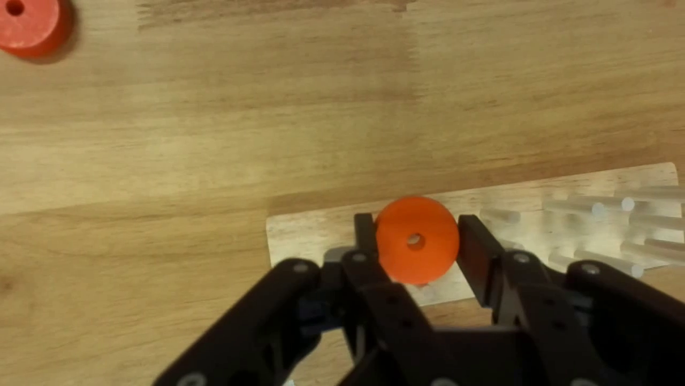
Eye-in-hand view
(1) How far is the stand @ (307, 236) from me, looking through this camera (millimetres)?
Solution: 183 millimetres
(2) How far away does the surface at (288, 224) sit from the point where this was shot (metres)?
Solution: 0.182 metres
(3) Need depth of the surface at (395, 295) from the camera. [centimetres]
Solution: 9.9 centimetres
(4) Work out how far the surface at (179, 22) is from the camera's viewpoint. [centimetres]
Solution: 18.6 centimetres
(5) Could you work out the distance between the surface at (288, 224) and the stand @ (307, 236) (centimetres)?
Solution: 1.0 centimetres
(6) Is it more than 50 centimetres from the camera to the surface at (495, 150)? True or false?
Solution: false
